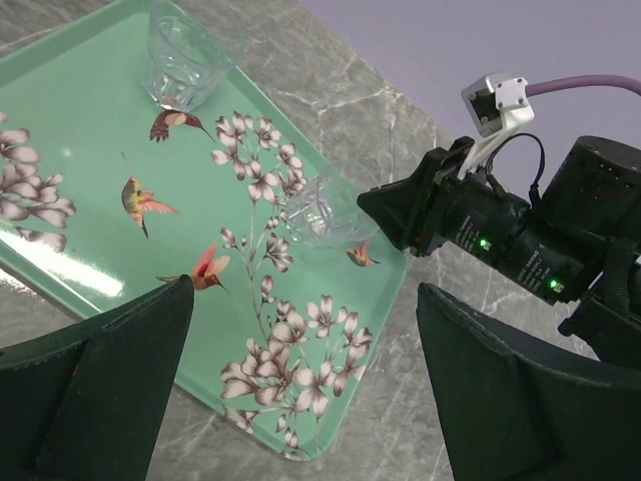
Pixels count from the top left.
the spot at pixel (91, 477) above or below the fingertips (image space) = below
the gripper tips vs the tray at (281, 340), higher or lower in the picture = higher
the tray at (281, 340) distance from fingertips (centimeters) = 27.9
